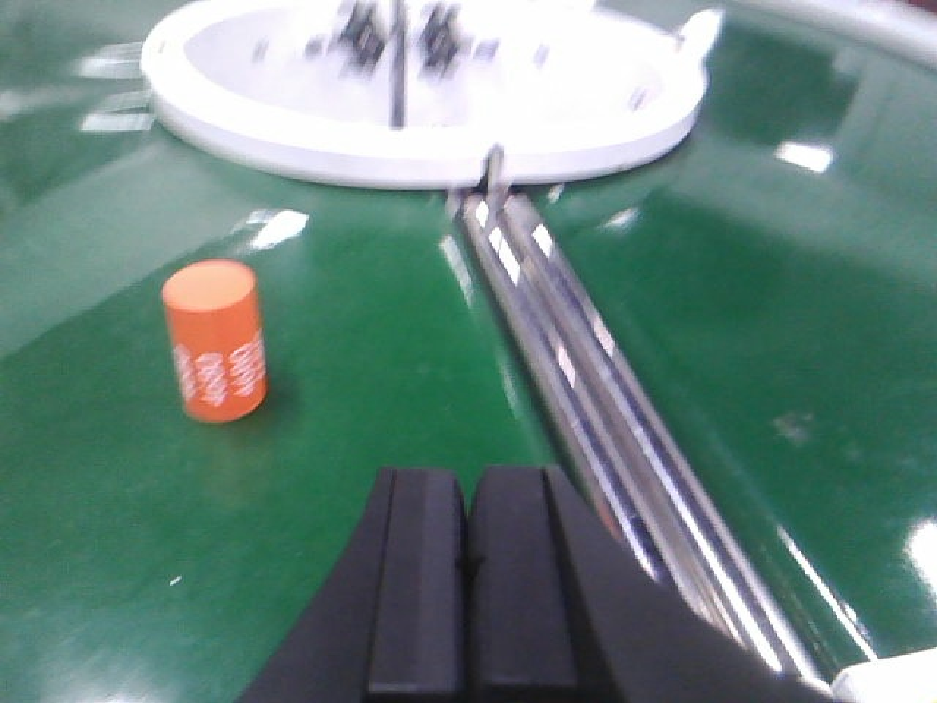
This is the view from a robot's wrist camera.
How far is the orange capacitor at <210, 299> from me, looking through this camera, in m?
I'd say 0.373 m.
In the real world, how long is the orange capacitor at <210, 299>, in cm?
9.0 cm.
